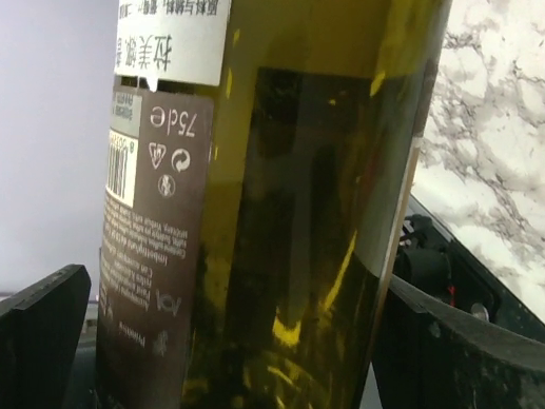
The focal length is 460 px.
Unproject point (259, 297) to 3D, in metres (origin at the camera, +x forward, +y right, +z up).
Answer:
(0.093, -0.003, -0.019)

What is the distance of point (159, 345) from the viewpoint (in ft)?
0.318

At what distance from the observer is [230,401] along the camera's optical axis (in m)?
0.098

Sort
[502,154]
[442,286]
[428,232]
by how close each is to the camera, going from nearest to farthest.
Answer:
[502,154] < [442,286] < [428,232]

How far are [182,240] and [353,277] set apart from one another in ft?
0.120

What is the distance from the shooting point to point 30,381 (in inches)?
4.01

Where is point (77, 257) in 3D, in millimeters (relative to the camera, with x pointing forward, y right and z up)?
(798, -352, -96)

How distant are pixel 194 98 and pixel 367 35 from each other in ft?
0.103

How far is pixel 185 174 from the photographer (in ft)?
0.278

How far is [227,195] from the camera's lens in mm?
86

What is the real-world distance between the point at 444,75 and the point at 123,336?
1.987 ft

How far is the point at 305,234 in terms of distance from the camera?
0.091 metres

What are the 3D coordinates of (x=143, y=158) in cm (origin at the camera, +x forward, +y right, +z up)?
(8.8, -2.5, 0.9)

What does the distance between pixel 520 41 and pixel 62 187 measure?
2.193 ft

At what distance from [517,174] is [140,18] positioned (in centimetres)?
49.8

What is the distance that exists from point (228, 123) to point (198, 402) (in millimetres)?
60

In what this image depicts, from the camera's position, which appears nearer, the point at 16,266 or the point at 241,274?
the point at 241,274

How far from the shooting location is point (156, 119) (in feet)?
0.274

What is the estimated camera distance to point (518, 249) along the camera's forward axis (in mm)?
495

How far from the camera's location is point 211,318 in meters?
0.093

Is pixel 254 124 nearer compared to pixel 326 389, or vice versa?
pixel 254 124

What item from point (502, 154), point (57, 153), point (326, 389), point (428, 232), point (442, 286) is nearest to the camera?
point (326, 389)

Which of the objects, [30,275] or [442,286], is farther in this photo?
[30,275]
